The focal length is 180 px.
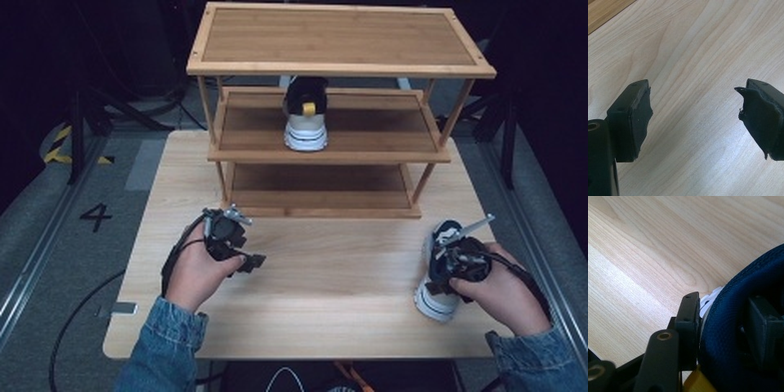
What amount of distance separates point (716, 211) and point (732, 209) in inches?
0.56

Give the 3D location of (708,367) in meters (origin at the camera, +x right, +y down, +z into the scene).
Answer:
(0.010, 0.031, 0.075)

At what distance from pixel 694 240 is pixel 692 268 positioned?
0.03m

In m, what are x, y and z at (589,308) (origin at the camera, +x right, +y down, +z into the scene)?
(-0.096, 0.014, 0.191)

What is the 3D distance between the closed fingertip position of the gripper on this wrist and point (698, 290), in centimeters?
5.5

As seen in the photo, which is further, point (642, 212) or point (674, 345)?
point (642, 212)

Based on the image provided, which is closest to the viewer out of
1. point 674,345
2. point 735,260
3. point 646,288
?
point 674,345

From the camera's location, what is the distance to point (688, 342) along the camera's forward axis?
7.5 cm

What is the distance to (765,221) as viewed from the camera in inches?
5.90

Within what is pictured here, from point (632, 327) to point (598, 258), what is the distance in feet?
0.26

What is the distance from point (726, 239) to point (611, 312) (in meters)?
0.13

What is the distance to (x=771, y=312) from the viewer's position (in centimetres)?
7.1

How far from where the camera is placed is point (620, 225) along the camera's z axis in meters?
0.19

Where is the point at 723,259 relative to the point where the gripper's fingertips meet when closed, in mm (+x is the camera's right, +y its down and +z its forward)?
(11, -38, 48)

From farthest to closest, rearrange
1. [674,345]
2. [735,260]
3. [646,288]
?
[646,288] > [735,260] > [674,345]

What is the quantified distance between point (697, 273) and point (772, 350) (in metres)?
0.11

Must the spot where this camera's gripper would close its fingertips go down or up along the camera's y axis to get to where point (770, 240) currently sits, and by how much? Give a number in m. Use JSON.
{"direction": "up", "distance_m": 0.054}

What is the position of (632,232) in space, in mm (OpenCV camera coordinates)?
(-52, -61, 183)

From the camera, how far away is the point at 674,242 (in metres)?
0.17

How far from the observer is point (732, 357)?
74mm

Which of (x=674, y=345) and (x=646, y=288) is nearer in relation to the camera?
(x=674, y=345)

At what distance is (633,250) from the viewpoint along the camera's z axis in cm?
18.2

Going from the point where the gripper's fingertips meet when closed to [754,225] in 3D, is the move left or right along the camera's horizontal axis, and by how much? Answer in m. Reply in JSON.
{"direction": "right", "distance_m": 0.038}

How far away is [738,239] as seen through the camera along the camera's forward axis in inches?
6.12

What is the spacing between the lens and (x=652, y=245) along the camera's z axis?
6.95 inches

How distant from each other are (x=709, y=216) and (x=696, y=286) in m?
0.07

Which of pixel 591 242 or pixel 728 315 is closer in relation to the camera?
pixel 728 315
